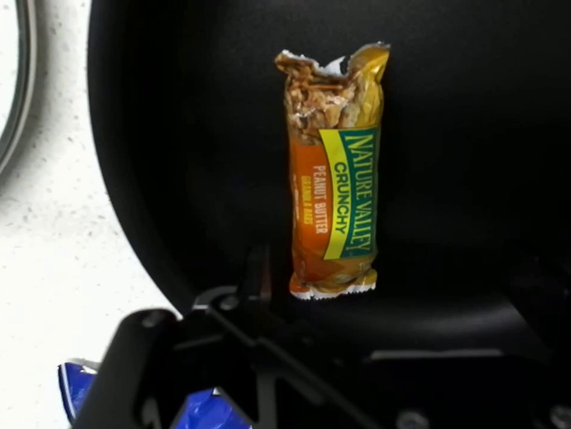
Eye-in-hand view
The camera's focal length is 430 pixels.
Q: camera to the surface at (342, 366) distance pls
A: approximately 8.3cm
Q: What's the depth of the surface at (3, 199) in this frame?
A: approximately 23.8cm
Q: the surface at (461, 109) further than 10cm from cam
A: yes
Q: Guess how far the granola bar near (336, 196) is from the lens.
A: approximately 19.4cm
Q: So how far away from us is the surface at (188, 301) in this picture?
A: approximately 18.8cm
Q: depth check: the surface at (422, 25) vs the surface at (374, 314), which is farther
A: the surface at (374, 314)
Q: I need to know: is the surface at (93, 158) over 30cm from the camera?
A: no
